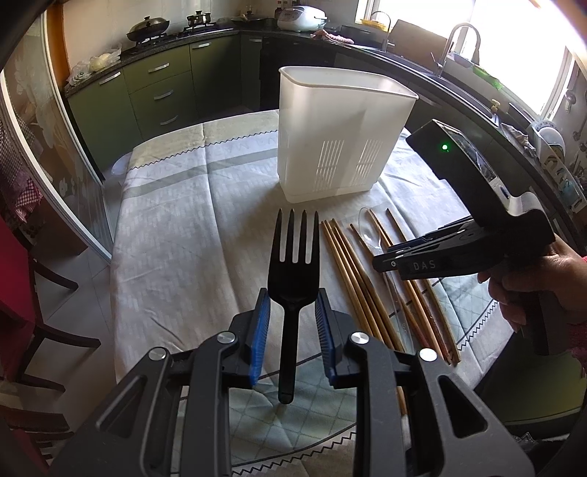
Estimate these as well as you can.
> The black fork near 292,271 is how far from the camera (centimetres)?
About 11.8 centimetres.
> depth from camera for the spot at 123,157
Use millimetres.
About 1097 millimetres.
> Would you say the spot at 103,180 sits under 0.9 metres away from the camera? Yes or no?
No.
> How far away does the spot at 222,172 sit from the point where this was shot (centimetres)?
About 30.7 centimetres.
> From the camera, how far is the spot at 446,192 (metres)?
About 0.340 metres.
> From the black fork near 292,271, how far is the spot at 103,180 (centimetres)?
About 182.0 centimetres.
